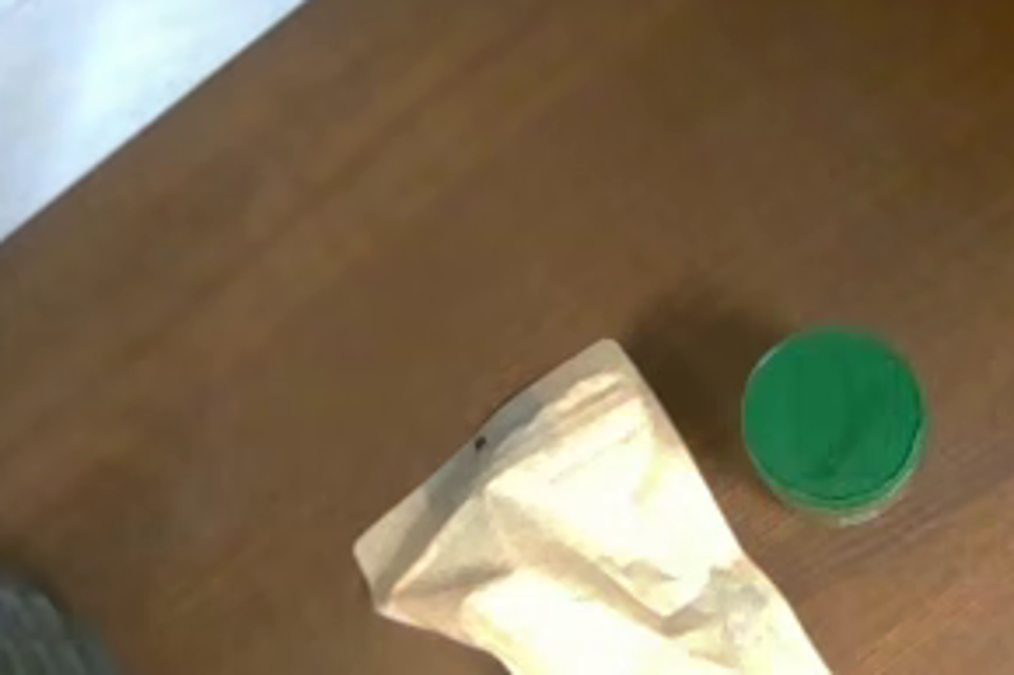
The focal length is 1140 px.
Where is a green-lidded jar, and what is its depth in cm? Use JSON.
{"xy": [833, 400], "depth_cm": 41.5}
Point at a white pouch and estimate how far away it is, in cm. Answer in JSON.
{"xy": [554, 550], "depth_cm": 47.1}
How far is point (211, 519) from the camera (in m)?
0.552
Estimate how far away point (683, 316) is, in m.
0.525
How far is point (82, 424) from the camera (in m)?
0.583
